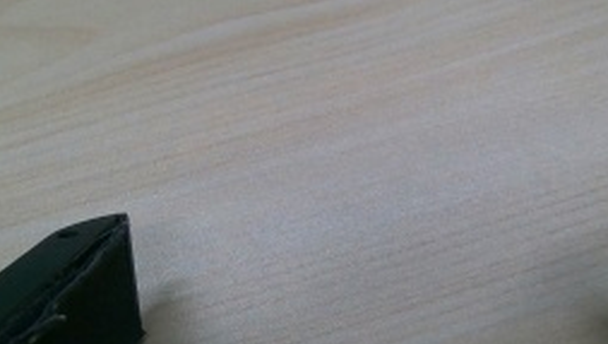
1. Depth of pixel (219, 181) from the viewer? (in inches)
Roughly 4.5 inches from the viewpoint.
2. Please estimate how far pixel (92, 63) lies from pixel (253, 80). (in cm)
4.1 centimeters or so.
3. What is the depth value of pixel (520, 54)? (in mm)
Approximately 128 millimeters.
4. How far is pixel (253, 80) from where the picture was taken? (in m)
The camera is 0.129 meters from pixel (253, 80).
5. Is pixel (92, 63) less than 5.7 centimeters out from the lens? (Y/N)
N
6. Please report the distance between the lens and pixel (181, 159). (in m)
Roughly 0.119 meters from the viewpoint.
